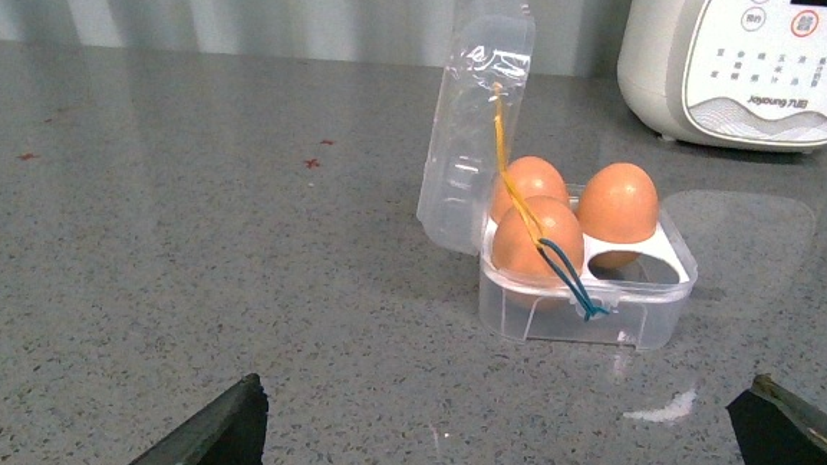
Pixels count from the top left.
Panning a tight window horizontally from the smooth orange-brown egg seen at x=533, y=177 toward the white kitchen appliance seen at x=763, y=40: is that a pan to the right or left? right
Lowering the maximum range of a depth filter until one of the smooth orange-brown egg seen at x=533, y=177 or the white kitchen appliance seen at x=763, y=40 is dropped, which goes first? the white kitchen appliance
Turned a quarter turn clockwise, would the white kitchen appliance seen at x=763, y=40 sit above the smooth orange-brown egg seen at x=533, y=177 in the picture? no
